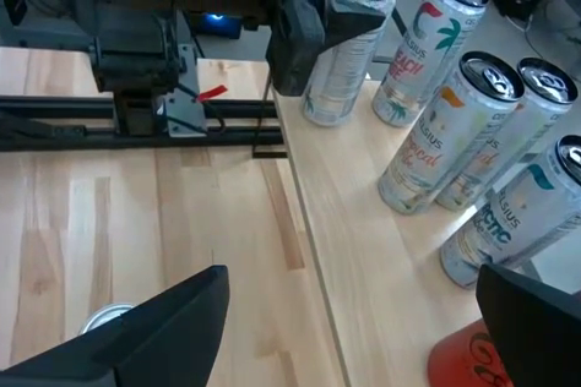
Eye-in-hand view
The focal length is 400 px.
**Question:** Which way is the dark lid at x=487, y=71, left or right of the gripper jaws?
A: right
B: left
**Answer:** A: right

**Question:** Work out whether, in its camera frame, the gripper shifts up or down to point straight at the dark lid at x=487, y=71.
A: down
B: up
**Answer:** B: up

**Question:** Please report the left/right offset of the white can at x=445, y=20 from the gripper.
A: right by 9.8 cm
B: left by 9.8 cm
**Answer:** A: right by 9.8 cm

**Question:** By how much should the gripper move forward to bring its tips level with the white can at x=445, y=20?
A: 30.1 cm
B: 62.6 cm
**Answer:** A: 30.1 cm

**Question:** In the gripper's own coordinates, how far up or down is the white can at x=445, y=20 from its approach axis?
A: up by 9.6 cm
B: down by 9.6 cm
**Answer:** A: up by 9.6 cm

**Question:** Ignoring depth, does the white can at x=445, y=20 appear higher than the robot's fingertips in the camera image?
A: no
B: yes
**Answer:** B: yes

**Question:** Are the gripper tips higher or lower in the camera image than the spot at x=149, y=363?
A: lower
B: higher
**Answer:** B: higher

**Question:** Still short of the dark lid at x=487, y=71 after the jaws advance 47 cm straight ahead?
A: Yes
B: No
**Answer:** B: No

